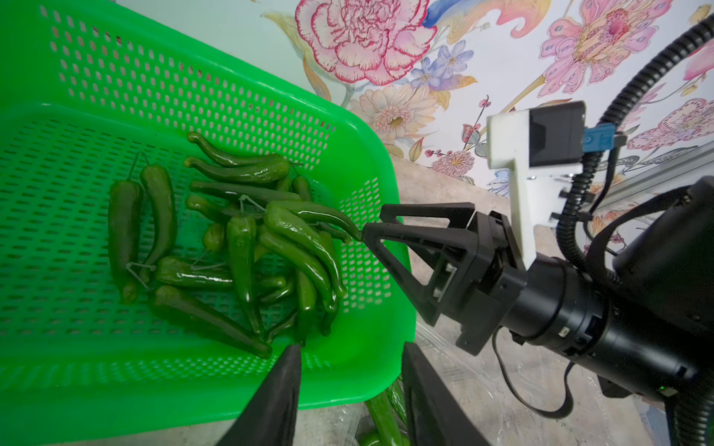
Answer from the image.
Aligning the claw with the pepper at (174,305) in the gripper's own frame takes 14cm left and 5cm down.
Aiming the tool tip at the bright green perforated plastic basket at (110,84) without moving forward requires 22cm left and 9cm up.
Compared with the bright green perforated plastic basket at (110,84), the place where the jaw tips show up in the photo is lower.
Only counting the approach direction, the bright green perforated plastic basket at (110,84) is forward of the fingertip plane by 19cm.
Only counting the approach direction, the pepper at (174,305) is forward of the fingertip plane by 8cm.
